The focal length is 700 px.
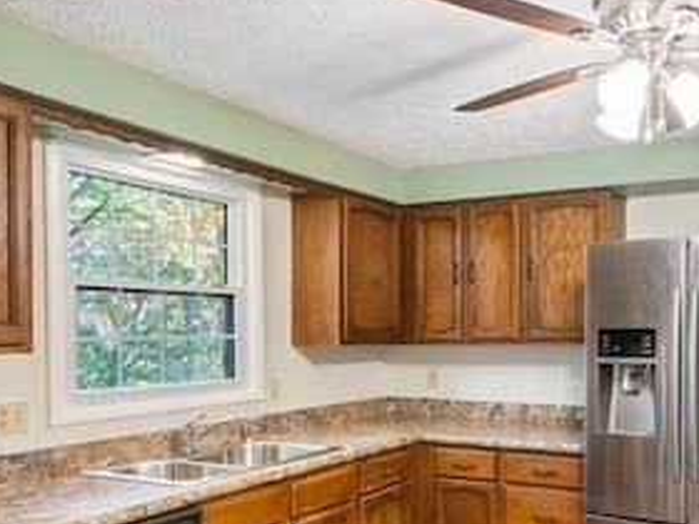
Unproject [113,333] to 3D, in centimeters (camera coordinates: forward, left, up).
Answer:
(306, 90, -30)

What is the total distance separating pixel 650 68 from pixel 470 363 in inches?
103

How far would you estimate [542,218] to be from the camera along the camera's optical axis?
3.54 metres

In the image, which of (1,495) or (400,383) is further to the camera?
(400,383)

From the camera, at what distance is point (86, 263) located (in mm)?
3001

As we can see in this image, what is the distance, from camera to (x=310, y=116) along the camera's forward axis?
3236 mm

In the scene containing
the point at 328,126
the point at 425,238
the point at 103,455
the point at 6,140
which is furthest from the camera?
the point at 425,238

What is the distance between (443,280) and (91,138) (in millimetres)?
1800

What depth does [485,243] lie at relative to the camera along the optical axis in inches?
147

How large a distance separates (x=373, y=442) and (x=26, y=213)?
1.64 meters

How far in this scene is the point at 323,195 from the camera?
368 centimetres

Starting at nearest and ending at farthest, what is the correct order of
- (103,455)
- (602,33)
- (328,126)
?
(602,33) → (103,455) → (328,126)

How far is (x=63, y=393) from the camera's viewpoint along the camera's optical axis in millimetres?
2805

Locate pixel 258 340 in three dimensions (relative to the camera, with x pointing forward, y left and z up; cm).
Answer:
(358, 41, -40)

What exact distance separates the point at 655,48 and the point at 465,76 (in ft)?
3.13

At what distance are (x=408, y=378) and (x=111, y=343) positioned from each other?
6.00ft

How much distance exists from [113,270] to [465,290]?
1691 mm

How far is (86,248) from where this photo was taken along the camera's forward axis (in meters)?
3.01

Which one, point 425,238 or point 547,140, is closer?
point 547,140

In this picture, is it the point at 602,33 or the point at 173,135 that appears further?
the point at 173,135

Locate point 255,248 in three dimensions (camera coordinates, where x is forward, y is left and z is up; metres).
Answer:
(3.63, 0.41, 0.05)

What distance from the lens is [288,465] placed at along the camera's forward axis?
2.76 meters

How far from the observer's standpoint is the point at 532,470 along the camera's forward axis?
316cm
